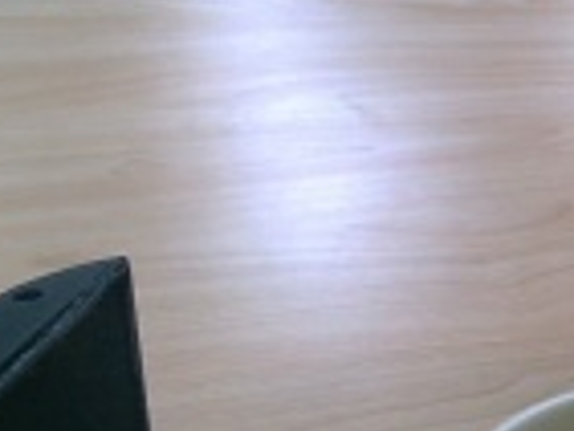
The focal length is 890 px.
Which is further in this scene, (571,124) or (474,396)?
(571,124)

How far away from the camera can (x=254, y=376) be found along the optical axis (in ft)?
0.961

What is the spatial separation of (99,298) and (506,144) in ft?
1.153

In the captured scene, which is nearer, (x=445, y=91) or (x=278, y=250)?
(x=278, y=250)

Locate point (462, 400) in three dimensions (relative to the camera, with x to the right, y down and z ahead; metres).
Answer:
(0.057, 0.061, 0.282)

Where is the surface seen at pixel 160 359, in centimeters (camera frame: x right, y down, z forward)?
(-3.9, 4.7, 29.9)

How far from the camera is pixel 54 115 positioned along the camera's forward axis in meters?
0.423

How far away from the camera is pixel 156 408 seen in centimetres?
28.2

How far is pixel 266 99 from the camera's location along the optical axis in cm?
44.1

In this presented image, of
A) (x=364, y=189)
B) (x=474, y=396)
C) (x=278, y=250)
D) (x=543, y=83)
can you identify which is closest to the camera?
(x=474, y=396)

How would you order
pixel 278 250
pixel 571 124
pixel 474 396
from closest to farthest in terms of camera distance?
1. pixel 474 396
2. pixel 278 250
3. pixel 571 124

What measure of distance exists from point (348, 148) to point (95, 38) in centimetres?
15.9

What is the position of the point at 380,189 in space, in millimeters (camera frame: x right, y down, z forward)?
(41, -11, 380)

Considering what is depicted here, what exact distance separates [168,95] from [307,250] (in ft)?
0.440

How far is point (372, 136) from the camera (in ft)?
1.363

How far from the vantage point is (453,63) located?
1.581ft

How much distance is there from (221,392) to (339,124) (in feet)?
0.572

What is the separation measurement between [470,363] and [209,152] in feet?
0.528

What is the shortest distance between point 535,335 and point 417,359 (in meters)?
0.046

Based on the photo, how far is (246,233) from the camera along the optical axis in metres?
0.354

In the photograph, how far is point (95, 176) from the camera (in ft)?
1.259

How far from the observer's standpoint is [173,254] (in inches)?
13.50

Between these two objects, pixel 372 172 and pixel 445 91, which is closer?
pixel 372 172
